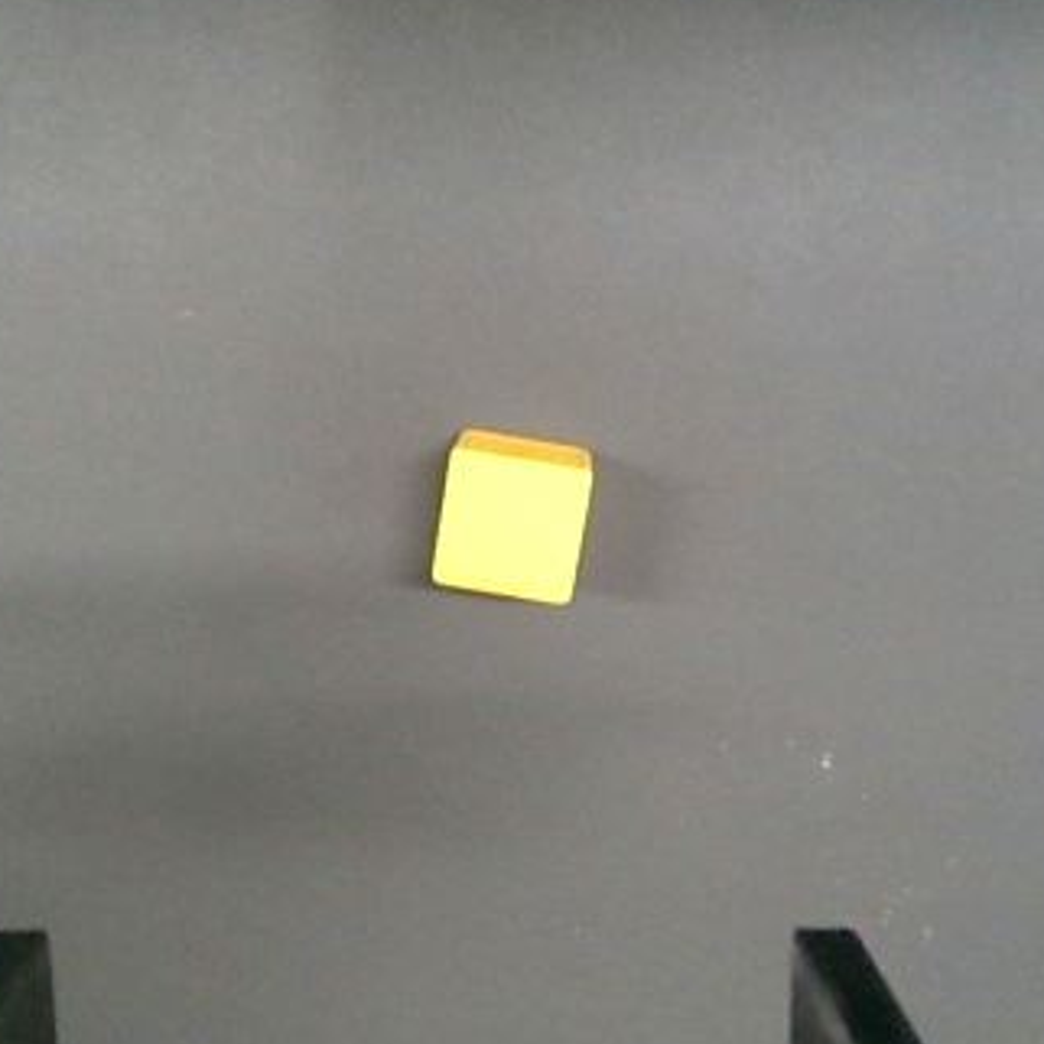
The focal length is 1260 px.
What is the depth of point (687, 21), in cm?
45.5
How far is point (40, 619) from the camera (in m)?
0.52
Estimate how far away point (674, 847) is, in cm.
52.0
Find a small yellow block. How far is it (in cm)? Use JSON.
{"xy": [512, 531], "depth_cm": 44.5}
